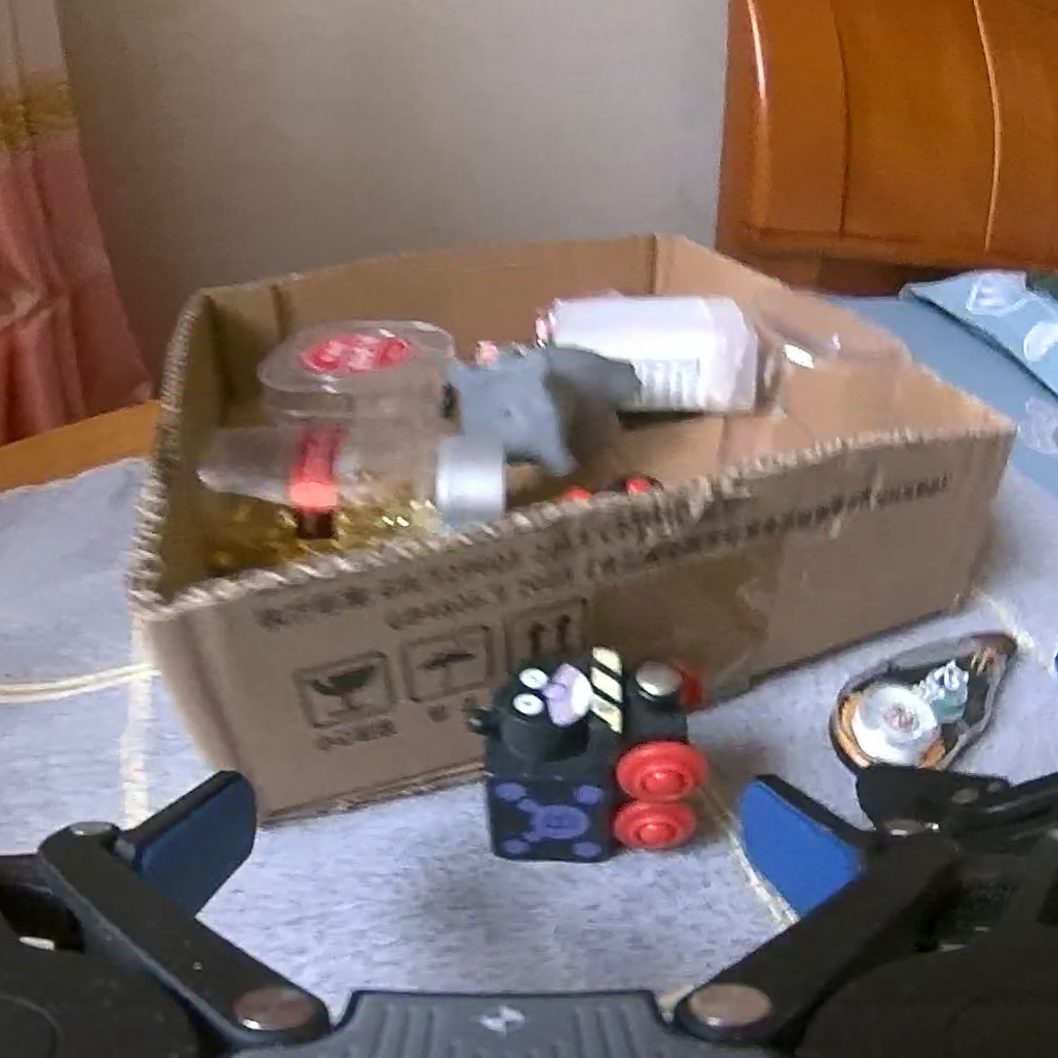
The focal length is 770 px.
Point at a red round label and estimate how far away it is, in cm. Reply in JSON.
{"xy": [356, 351], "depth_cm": 29.3}
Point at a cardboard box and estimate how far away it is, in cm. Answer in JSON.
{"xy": [801, 530], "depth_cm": 18.8}
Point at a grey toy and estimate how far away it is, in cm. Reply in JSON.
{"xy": [548, 403], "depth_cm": 23.7}
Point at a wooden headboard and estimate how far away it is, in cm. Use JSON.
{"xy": [957, 84], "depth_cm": 66.7}
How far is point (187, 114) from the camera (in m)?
0.689
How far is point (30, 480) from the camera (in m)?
0.337
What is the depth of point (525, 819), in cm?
17.3
